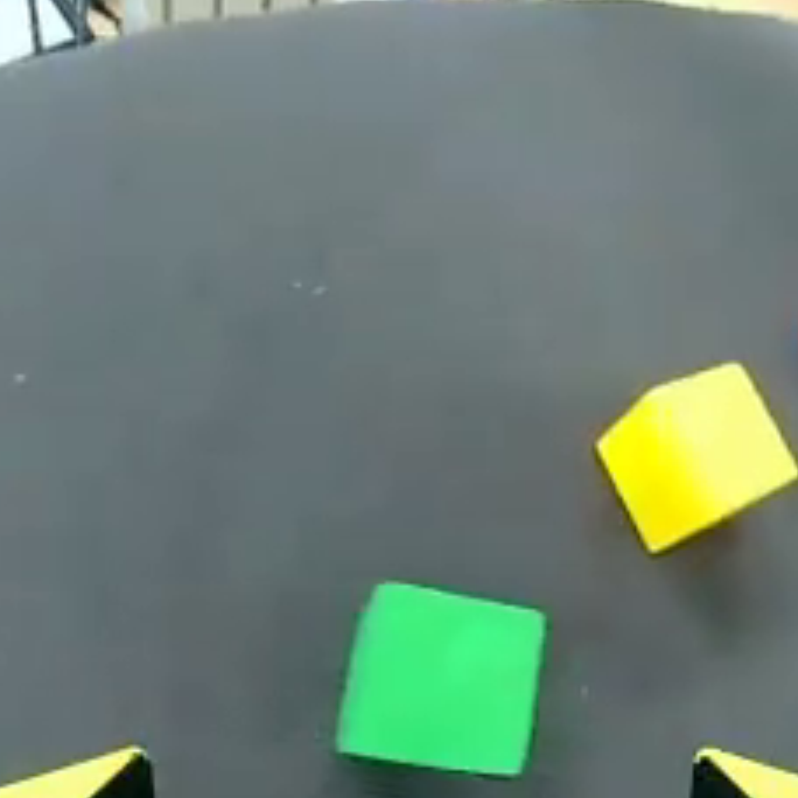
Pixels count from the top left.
**Question:** To drag the yellow cube near (x=694, y=449) away from the small green cube near (x=439, y=694), should I pull it leftward in the picture?
**Answer:** No.

**Question:** Is it accurate to tell a viewer of this photo that the yellow cube near (x=694, y=449) sits on the left side of the small green cube near (x=439, y=694)?
**Answer:** No.

